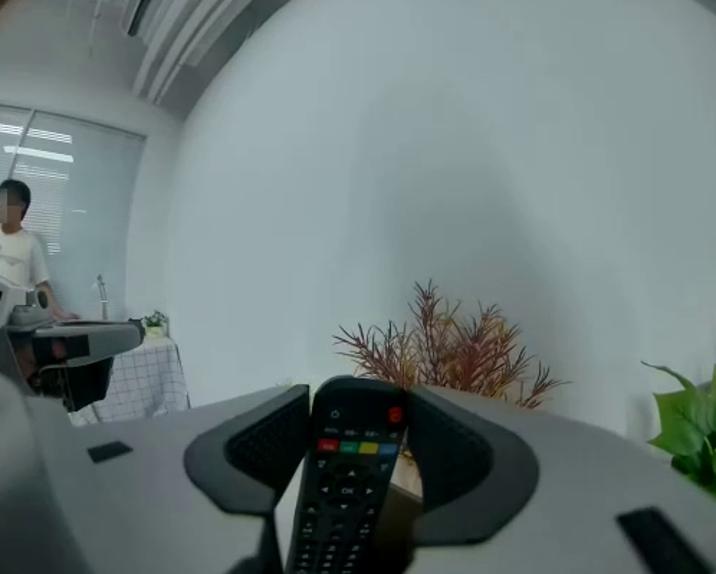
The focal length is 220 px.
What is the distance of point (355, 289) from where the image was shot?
384 mm

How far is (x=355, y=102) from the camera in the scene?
385 mm

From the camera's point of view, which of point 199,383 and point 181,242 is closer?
point 199,383

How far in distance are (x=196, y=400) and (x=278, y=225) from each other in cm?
105.3

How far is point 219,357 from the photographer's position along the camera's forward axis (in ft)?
2.285

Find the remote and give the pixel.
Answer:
(350, 492)

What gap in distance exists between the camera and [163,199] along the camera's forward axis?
1.384 meters

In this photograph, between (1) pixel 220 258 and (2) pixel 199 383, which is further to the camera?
(2) pixel 199 383

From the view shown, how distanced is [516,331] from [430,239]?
176mm

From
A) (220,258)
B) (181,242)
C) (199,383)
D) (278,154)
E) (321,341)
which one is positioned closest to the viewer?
(321,341)

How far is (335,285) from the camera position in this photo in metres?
0.408

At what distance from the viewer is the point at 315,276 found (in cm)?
43.5

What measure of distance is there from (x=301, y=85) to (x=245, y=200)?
38.6 centimetres

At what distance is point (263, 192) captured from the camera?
1.785ft

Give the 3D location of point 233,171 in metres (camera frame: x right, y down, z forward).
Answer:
(-0.445, -0.409, 0.659)

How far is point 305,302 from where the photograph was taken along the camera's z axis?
0.450m

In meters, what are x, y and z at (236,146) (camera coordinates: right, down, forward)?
(-0.456, -0.525, 0.665)

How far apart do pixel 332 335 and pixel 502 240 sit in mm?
325
